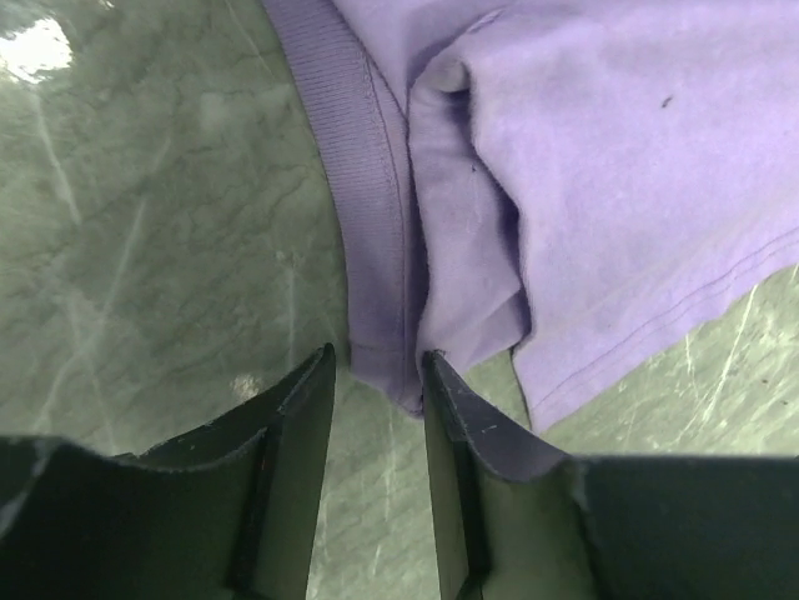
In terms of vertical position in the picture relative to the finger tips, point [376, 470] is further down.
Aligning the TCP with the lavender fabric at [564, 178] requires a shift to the right.
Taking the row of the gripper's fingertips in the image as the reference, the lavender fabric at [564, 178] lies above it.
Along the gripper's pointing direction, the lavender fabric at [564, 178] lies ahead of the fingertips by 0.029 meters.
